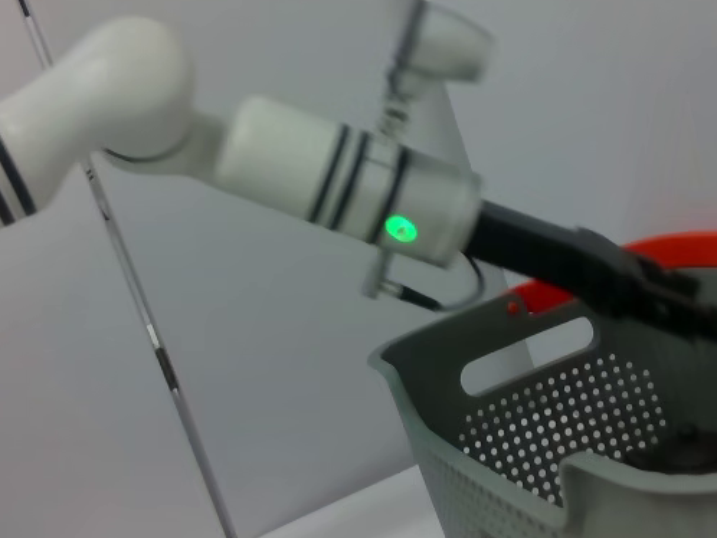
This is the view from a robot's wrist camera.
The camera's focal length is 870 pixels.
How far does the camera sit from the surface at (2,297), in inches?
30.8 in

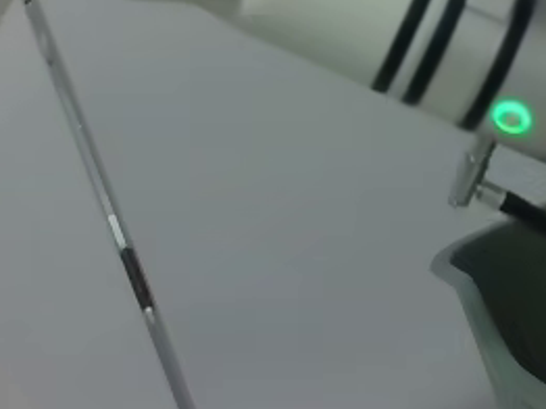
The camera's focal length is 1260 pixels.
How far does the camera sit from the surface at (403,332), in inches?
34.6 in

